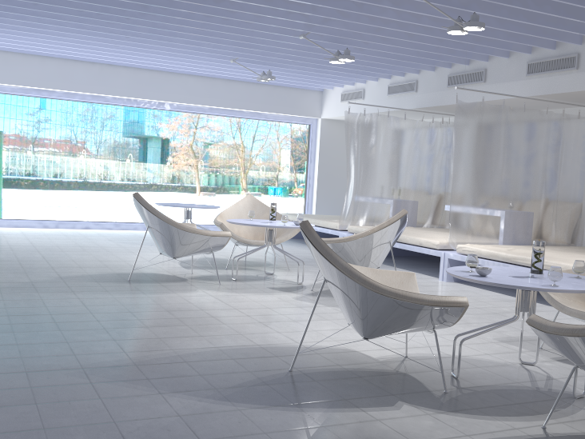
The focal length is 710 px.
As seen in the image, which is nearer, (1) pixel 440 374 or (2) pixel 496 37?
(1) pixel 440 374

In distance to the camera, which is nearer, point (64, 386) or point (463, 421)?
point (463, 421)

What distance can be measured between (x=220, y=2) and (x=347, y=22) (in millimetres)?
1308

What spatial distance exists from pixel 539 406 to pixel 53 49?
8.61 m

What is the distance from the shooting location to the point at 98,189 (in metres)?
12.4

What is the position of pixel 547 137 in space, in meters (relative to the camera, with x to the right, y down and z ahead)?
(2.80, -0.90, 7.68)

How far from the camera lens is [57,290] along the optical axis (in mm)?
5432

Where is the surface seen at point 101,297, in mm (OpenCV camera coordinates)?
(-1408, 571, 5269)

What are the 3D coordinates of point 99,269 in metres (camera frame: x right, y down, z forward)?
(-1.80, 0.46, 6.69)

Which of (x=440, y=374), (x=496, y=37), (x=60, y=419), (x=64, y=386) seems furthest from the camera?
(x=496, y=37)

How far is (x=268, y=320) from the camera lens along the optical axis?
4762 millimetres

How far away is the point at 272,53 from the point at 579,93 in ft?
12.3

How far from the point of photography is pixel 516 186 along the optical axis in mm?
7523

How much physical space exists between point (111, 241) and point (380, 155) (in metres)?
3.68

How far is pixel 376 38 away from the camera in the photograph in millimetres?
7577

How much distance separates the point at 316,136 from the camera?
12.2m

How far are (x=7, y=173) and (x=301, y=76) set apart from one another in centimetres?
509

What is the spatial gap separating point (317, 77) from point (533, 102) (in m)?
3.42

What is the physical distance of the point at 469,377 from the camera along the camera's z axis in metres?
3.58

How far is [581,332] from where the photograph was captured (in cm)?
249

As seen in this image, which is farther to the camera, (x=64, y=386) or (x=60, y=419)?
(x=64, y=386)

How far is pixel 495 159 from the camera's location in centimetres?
740

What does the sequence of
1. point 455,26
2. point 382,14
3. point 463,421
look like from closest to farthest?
point 463,421 < point 455,26 < point 382,14
